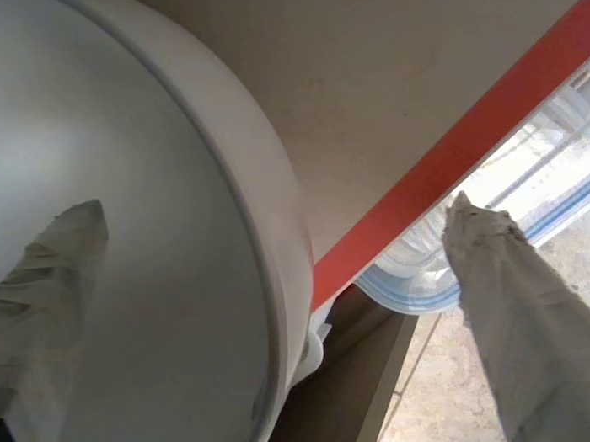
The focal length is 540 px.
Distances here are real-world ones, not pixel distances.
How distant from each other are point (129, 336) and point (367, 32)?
0.109m

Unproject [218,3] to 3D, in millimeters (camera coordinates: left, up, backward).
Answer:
(19, 54, -137)

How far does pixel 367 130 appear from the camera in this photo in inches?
5.28

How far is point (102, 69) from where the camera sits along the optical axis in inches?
5.17

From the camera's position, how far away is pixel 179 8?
0.459ft

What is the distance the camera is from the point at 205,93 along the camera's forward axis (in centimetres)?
9.2

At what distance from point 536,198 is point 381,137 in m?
0.210

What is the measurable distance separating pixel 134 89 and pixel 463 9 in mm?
78

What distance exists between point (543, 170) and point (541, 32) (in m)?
0.211

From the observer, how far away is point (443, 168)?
131 millimetres

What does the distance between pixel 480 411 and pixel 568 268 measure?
22.3 centimetres

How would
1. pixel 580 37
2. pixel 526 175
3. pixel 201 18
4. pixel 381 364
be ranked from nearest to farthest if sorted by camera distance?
pixel 580 37
pixel 201 18
pixel 526 175
pixel 381 364

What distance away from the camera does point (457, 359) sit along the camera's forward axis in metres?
0.703

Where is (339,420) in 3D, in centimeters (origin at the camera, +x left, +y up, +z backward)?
(-3.5, -16.2, -43.6)

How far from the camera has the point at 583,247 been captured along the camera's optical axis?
608mm

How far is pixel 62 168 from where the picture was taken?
0.153m

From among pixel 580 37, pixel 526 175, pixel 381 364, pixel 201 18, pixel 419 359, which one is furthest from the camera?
pixel 419 359

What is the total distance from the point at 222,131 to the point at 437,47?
0.058 m

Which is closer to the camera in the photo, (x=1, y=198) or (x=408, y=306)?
(x=1, y=198)

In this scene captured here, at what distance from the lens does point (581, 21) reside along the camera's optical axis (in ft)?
0.372

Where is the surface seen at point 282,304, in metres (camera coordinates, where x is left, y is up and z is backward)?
(0.002, -0.014, -0.093)

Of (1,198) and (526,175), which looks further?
(526,175)

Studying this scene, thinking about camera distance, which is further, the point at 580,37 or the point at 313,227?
the point at 313,227
